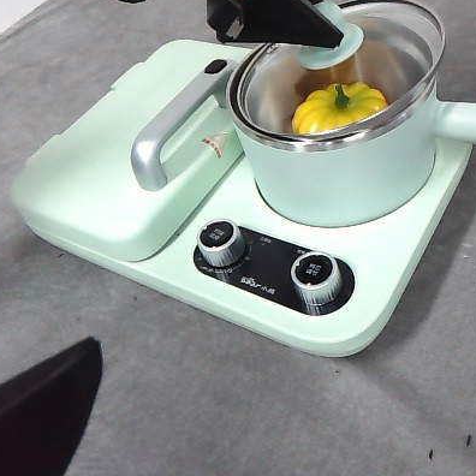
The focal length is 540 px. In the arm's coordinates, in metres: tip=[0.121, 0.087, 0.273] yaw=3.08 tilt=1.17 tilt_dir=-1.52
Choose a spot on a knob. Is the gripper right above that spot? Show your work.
Knob: pixel (220, 241)
Where the gripper would land: below the picture
Error right in the picture: about -0.106 m
Error up in the picture: about 0.213 m
Picture right, in the arm's axes = (cos(yaw), sin(yaw)) = (cos(3.08), sin(3.08)) = (-0.998, 0.062)
Picture up, in the arm's axes = (-sin(yaw), cos(yaw)) = (-0.062, -0.998)
Move = error right * picture right + error up * picture up = -0.106 * (-0.998, 0.062) + 0.213 * (-0.062, -0.998) = (0.093, -0.219) m
New position = tip + move = (0.121, 0.087) + (0.093, -0.219) = (0.214, -0.132) m
Distance to move = sqrt(0.093^2 + (-0.219)^2) = 0.238 m
Lined up (within 0.02 m)? 0.238 >= 0.02, so no
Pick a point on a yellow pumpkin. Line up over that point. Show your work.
Yellow pumpkin: pixel (334, 106)
Where the gripper would land: below the picture
Error right in the picture: about -0.007 m
Error up in the picture: about 0.307 m
Picture right, in the arm's axes = (cos(yaw), sin(yaw)) = (cos(3.08), sin(3.08)) = (-0.998, 0.062)
Picture up, in the arm's axes = (-sin(yaw), cos(yaw)) = (-0.062, -0.998)
Move = error right * picture right + error up * picture up = -0.007 * (-0.998, 0.062) + 0.307 * (-0.062, -0.998) = (-0.012, -0.307) m
New position = tip + move = (0.121, 0.087) + (-0.012, -0.307) = (0.109, -0.220) m
Distance to move = sqrt((-0.012)^2 + (-0.307)^2) = 0.307 m
Lined up already (within 0.02 m)? 0.307 >= 0.02, so no
